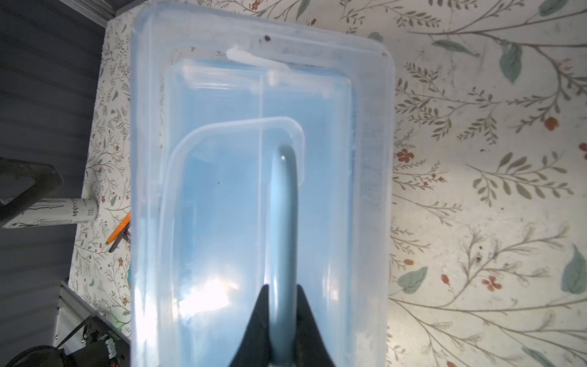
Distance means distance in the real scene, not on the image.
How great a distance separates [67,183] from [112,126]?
0.746 feet

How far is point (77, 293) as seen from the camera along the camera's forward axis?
0.537 meters

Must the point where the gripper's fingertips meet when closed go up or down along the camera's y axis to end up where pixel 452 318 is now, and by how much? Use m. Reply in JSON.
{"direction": "down", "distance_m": 0.071}

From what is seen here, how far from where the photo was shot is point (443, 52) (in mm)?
211

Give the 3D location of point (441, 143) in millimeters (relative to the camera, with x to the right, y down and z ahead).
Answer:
(158, -33, 205)

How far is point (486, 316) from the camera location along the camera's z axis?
18.0 cm

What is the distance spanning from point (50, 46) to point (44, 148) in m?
0.248

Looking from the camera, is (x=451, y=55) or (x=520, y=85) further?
(x=451, y=55)

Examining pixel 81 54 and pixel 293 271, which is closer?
pixel 293 271

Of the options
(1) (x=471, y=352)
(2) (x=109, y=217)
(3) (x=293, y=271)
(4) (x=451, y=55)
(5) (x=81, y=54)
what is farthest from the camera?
(5) (x=81, y=54)

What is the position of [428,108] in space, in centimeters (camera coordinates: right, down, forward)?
(15.1, -6.9, 21.3)

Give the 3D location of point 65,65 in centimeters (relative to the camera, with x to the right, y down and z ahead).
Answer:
(-59.2, -28.9, 55.9)

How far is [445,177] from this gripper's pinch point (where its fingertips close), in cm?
20.0

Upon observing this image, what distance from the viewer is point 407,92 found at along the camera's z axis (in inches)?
8.79

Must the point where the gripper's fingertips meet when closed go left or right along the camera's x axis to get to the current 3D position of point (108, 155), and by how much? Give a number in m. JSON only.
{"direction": "left", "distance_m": 0.440}

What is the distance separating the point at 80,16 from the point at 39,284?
0.694 metres

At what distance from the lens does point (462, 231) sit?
192mm

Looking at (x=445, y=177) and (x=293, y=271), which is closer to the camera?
(x=293, y=271)

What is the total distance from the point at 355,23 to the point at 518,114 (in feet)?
0.624

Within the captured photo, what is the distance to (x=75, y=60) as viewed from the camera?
1.878 ft

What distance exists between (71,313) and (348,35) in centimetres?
86.2

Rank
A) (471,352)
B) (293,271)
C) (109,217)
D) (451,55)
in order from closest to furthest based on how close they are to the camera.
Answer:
(293,271)
(471,352)
(451,55)
(109,217)

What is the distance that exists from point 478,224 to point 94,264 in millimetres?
738

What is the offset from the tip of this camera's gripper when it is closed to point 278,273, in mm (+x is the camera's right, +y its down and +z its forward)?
(-1, -24, -32)

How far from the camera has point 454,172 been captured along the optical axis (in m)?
0.199

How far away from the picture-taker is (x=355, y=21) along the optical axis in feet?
0.840

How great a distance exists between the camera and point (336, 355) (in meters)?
0.187
